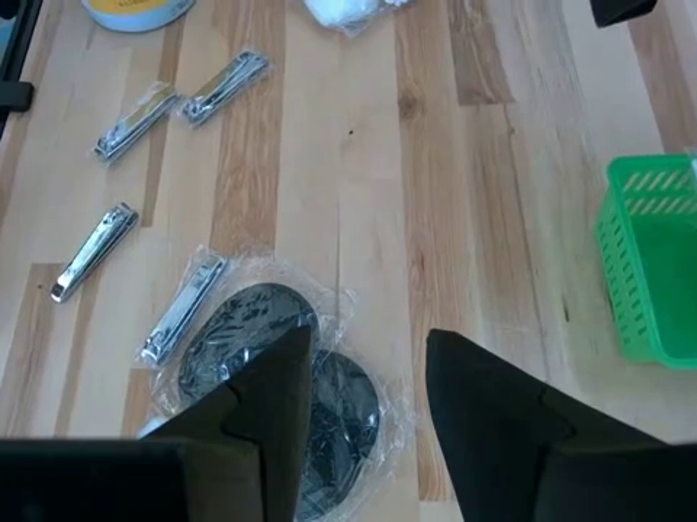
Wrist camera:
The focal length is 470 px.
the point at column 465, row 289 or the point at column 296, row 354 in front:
The point at column 296, row 354.
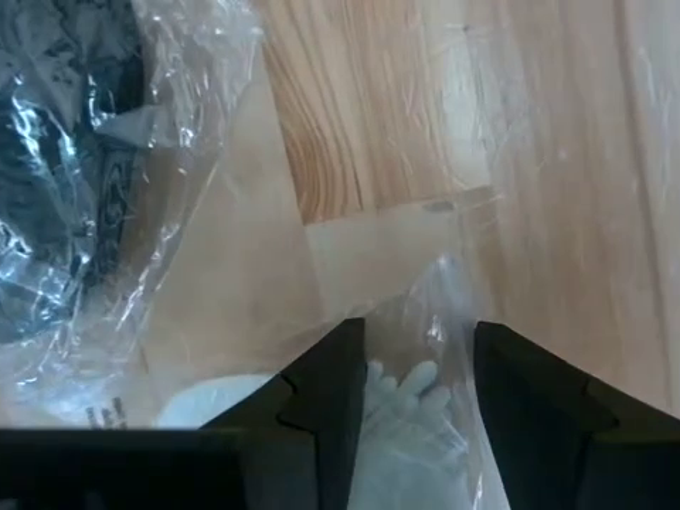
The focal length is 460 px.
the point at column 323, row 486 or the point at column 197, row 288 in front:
The point at column 323, row 486.
